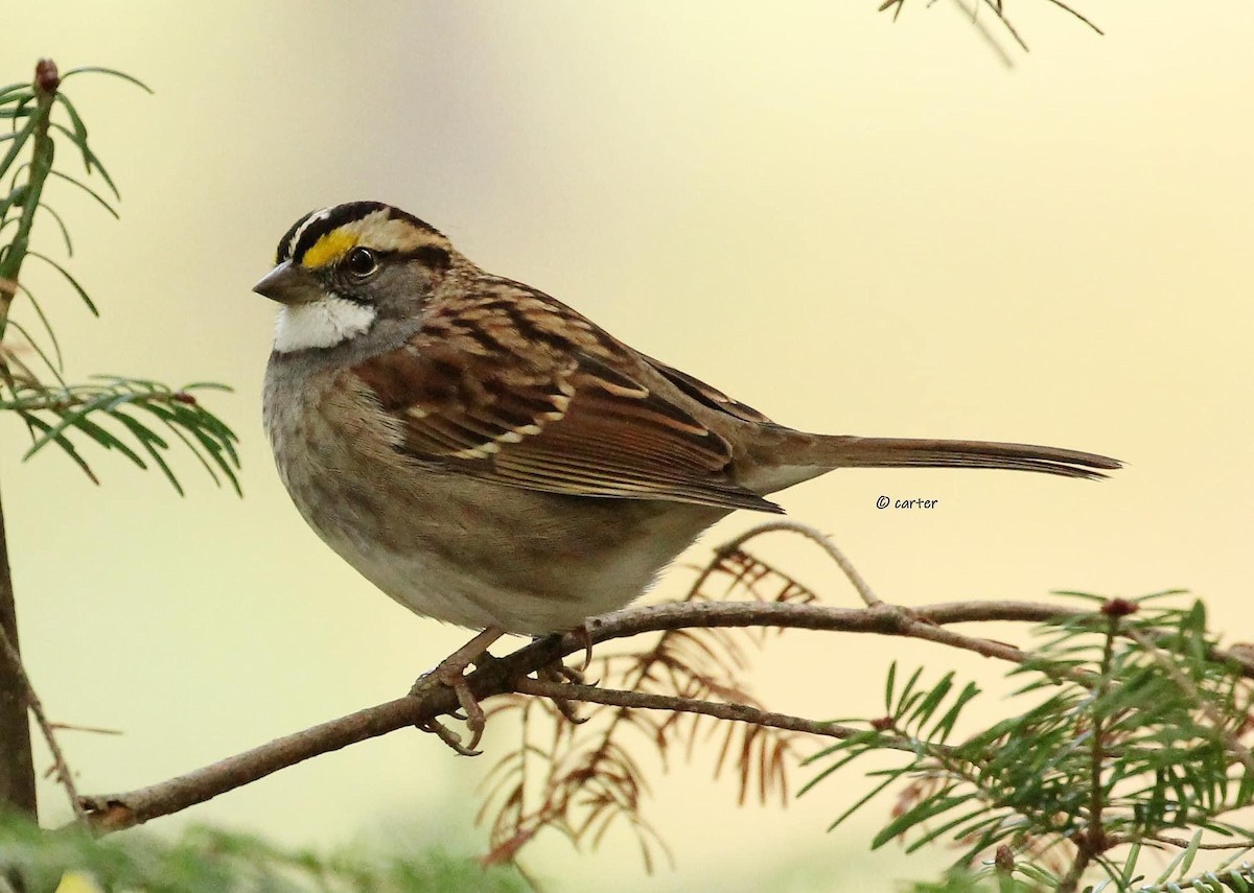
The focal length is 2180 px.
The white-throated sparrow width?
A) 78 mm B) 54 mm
A) 78 mm
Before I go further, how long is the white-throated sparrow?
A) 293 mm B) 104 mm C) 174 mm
C) 174 mm
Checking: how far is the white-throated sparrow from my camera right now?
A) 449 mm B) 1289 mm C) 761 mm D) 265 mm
A) 449 mm
